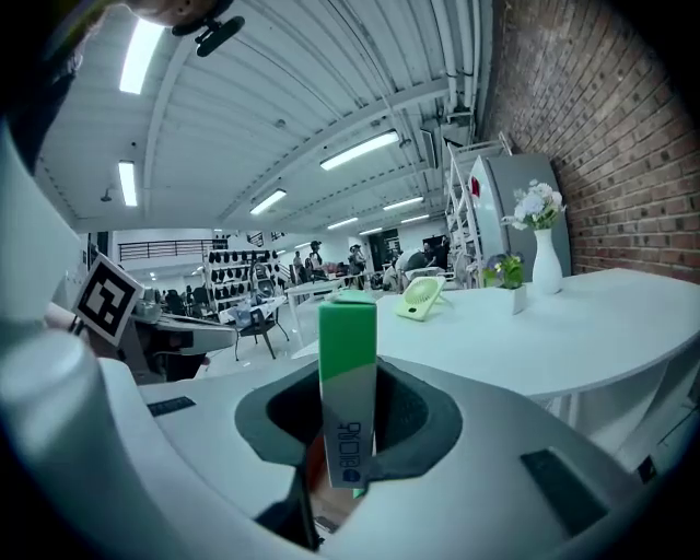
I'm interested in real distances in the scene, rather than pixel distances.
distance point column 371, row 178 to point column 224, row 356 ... 443 cm
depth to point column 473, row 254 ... 185 cm
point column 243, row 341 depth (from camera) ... 236 cm
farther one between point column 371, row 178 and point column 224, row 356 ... point column 371, row 178
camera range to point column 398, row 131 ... 204 cm
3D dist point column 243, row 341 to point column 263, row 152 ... 306 cm
